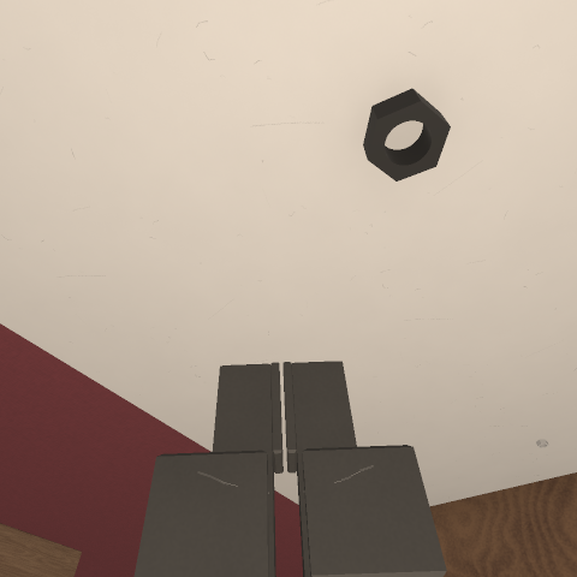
would 30 cm of forward travel leave the gripper short of the nut @ (x=416, y=152)
Answer yes or no.
no

Compared with the jaws, is the nut @ (x=416, y=152) on the left or the right?
Right!

How far to the side of the end effector does point (x=174, y=266) lie? Measure in centimetres. Roughly is fine.
My estimate is 7 cm to the left.

Point (x=198, y=155), left of the hand or right of it?
Looks like left.

